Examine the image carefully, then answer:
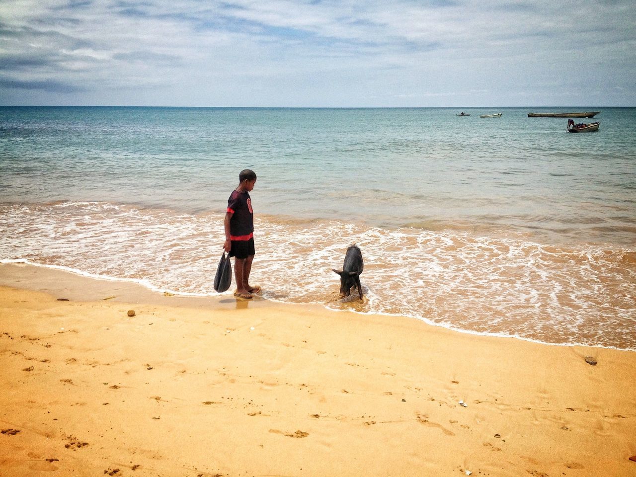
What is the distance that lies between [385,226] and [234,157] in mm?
17247

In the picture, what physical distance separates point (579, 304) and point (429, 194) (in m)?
8.96

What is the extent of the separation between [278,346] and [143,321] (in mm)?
2013

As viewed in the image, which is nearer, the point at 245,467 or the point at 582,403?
the point at 245,467

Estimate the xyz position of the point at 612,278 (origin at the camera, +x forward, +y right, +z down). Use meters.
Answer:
(7.27, 5.54, 0.75)

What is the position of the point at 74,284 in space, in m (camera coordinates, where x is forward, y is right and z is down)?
(6.80, -4.29, 0.82)

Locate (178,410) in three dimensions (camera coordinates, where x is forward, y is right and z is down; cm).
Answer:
(341, -123, 152)

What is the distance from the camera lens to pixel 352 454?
9.84ft

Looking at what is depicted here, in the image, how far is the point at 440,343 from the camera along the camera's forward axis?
4992mm

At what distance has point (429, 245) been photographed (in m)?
9.19

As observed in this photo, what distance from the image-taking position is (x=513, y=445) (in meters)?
3.22

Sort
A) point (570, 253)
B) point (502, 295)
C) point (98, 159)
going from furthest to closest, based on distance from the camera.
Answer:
1. point (98, 159)
2. point (570, 253)
3. point (502, 295)

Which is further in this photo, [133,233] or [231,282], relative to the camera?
[133,233]

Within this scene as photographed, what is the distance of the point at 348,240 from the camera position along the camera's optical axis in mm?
9594

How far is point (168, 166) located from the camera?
21859mm

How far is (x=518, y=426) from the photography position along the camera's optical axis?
3.48 metres

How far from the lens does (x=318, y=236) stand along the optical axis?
9891 millimetres

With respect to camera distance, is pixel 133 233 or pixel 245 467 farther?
pixel 133 233

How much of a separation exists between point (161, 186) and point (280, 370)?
1414 cm

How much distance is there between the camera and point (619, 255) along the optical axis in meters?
8.42

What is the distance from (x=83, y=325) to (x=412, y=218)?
352 inches

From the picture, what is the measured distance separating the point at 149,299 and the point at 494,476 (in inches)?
211

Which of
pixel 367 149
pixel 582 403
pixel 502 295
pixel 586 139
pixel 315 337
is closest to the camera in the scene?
pixel 582 403
